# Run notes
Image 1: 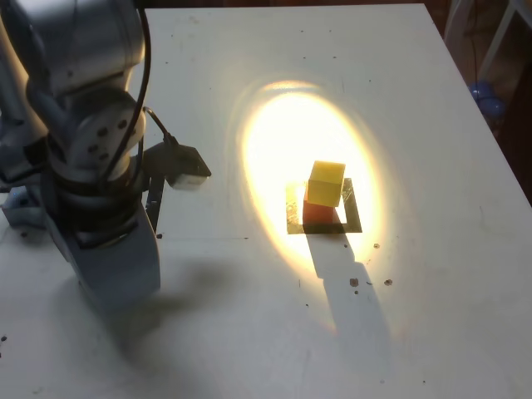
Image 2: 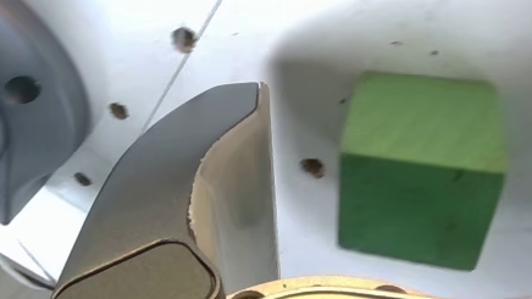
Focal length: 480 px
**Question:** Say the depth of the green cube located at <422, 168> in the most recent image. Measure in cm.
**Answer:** 11.8 centimeters

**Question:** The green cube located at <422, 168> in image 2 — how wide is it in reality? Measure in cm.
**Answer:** 3.9 centimeters

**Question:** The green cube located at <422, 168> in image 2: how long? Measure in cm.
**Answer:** 5.5 centimeters

